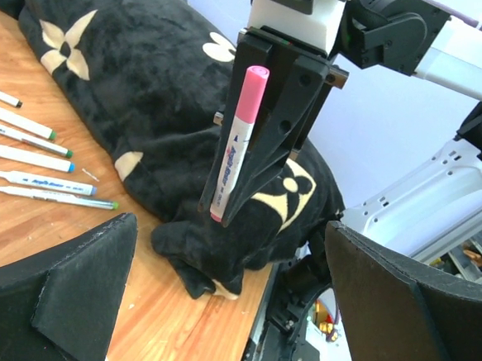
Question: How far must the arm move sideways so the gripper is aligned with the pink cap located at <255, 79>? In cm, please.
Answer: Looks like 1.2cm right.

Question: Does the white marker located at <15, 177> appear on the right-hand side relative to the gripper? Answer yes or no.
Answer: No

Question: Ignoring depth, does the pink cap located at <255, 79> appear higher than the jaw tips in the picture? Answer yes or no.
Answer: Yes.

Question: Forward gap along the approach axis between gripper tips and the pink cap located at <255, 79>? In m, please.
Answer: About 0.071m, forward only.

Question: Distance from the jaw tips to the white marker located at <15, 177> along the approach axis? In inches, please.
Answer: 5.3in from the fingertips.

